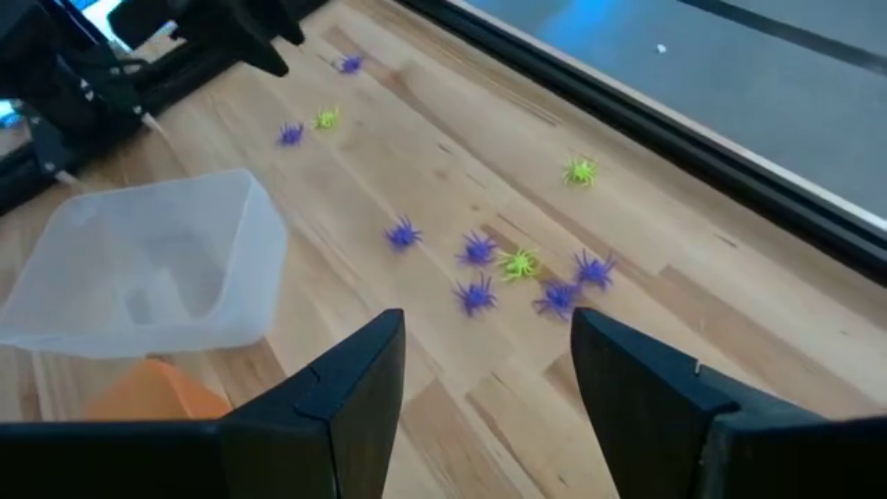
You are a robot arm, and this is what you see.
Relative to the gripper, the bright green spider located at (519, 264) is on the right.
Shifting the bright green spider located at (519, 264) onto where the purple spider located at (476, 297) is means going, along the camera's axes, 3.1 centimetres left, 2.3 centimetres down and 0.6 centimetres back.
